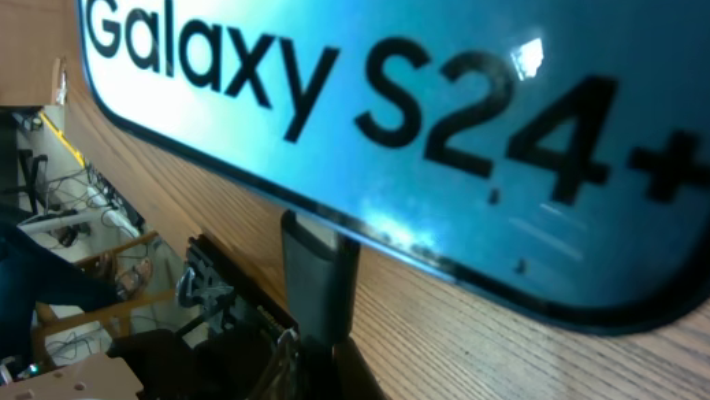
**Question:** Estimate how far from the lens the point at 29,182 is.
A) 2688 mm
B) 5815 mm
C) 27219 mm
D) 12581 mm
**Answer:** A

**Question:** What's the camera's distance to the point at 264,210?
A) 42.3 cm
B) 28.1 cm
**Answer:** A

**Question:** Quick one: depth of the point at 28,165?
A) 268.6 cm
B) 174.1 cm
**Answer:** A

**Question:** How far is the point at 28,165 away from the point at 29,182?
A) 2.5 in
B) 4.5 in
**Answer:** B

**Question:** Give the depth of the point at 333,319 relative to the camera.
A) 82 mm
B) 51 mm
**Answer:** A

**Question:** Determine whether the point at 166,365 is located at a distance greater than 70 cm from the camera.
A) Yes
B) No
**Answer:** B

